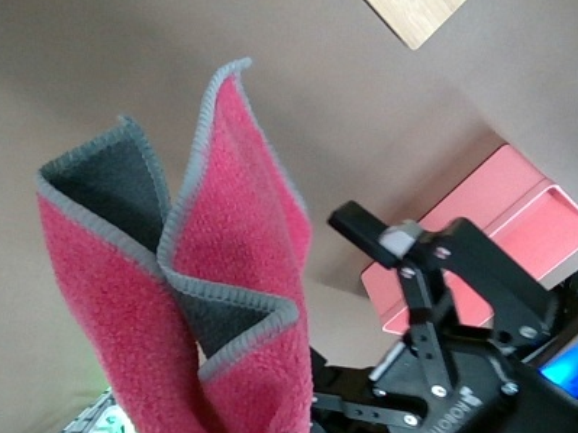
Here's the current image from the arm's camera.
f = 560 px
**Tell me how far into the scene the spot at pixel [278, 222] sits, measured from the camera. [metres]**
The spot at pixel [278, 222] sits about 0.192 metres away.

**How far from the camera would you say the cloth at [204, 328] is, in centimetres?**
Estimated at 16.3 centimetres.

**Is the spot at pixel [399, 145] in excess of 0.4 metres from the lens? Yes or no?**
Yes

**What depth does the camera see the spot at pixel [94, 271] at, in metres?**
0.158 metres from the camera.

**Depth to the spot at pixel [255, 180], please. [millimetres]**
The camera is 187 millimetres from the spot at pixel [255, 180].

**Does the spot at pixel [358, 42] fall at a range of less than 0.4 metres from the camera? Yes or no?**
No

